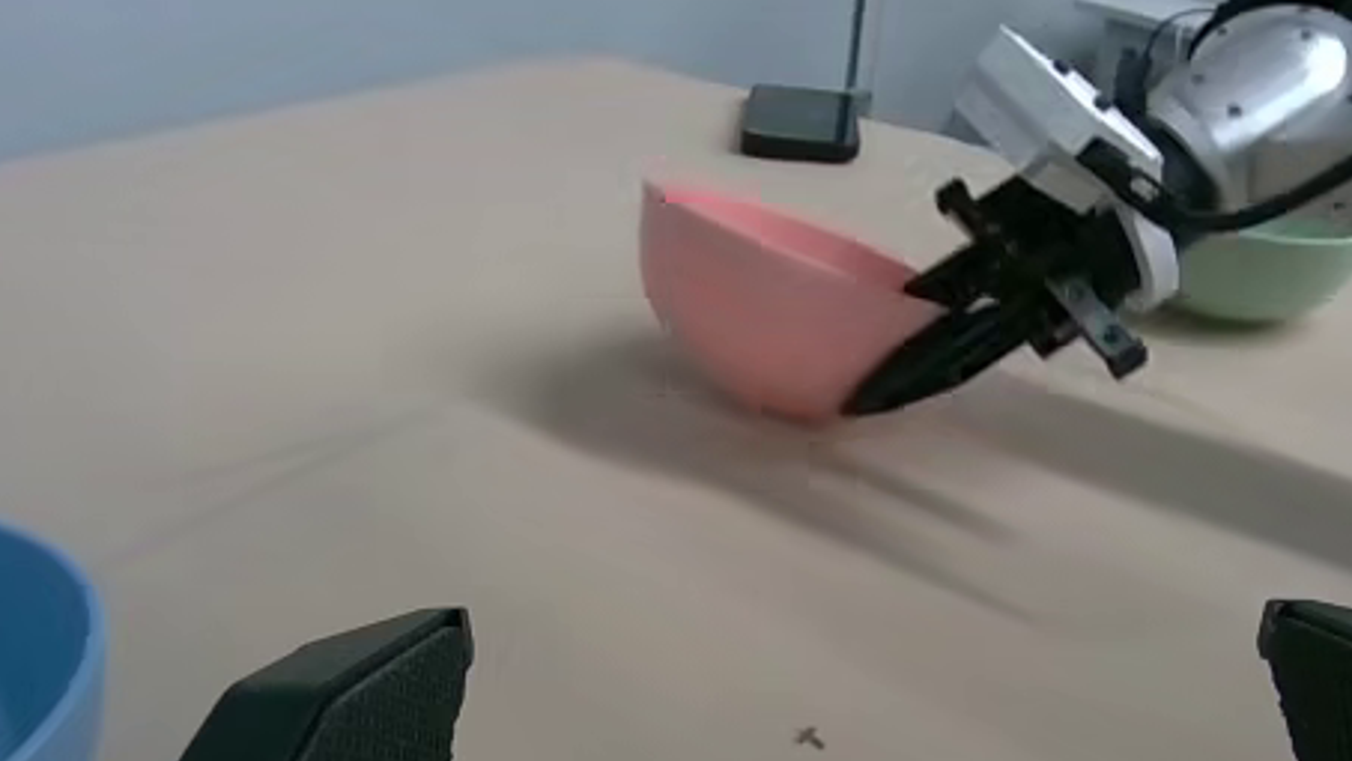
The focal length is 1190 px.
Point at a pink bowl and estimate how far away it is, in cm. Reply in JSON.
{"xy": [831, 320], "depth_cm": 40.0}
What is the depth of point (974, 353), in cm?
40.3
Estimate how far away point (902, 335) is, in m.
0.407
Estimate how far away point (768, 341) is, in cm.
40.9
